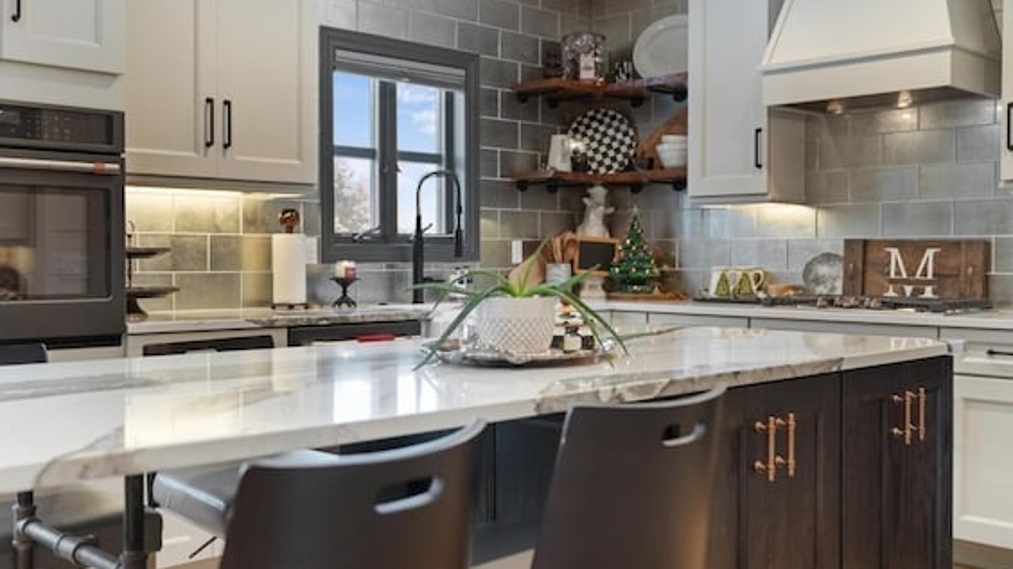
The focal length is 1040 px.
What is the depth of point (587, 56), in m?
5.238
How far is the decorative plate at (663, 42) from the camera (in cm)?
523.4
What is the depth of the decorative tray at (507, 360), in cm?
201.2
